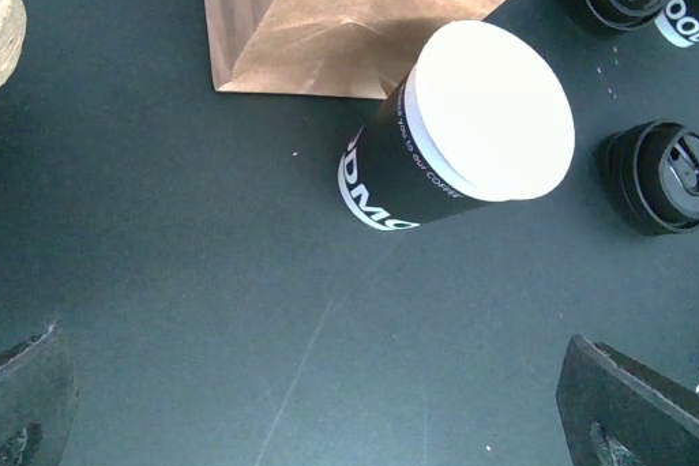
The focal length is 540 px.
(1) Camera's-eye view: which sideways move, left or right, would risk hitting the lid at (493, 101)?
Solution: right
(2) Imagine wiping the image blank with a sideways stroke beginning at the left border. Does the cup at (472, 132) vanish ahead of the centre point?
Solution: no
(3) After giving the photo a quarter turn to the left, is the gripper above or below the cup at (472, 132)?
Solution: below
